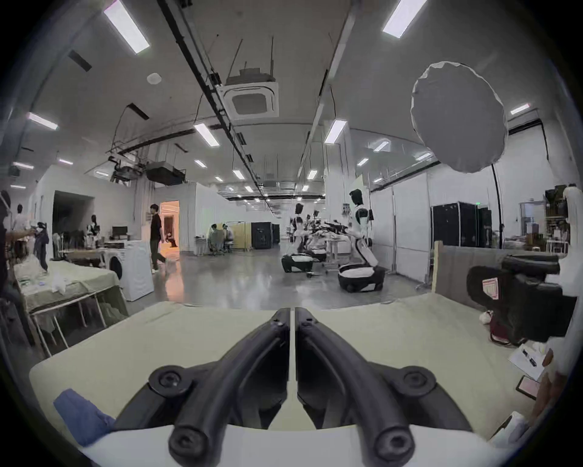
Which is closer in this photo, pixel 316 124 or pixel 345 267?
pixel 345 267

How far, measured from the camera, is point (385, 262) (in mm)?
3395

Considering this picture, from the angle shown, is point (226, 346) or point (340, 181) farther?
point (340, 181)

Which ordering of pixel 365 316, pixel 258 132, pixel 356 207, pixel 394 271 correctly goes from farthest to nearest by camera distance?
pixel 258 132
pixel 394 271
pixel 356 207
pixel 365 316

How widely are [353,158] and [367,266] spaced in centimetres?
480.1

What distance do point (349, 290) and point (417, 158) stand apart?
8.643 m

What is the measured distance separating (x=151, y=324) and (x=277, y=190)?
8.376 metres

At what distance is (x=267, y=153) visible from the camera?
814.3cm

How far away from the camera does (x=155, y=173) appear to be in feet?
16.246

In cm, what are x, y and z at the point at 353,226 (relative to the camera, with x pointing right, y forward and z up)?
(93.9, 252.5, 11.1)

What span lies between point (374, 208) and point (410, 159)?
6.158 meters

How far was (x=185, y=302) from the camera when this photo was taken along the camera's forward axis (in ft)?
6.593

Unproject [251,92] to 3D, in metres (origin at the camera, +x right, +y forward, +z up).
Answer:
(-0.675, 2.219, 2.377)

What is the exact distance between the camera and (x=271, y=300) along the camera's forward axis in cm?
228.5

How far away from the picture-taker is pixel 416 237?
2397 mm

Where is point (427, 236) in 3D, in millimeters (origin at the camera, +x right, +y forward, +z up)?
(2079, 2112, -38)

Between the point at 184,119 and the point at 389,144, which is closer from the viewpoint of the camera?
the point at 184,119

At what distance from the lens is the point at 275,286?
2875mm

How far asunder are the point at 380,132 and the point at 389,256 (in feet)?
19.519

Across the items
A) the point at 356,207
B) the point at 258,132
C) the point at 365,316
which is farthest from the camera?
the point at 258,132

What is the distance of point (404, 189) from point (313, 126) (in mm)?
3518

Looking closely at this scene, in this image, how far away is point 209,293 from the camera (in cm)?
244.7

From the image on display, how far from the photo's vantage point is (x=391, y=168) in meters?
7.873
